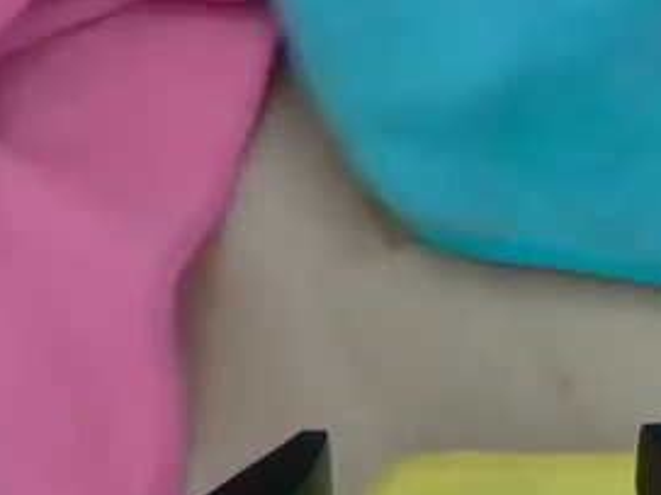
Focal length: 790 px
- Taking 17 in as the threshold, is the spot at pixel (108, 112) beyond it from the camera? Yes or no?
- No.
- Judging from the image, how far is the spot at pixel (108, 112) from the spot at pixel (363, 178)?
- 2.8 in.
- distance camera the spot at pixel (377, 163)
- 8.4 in.
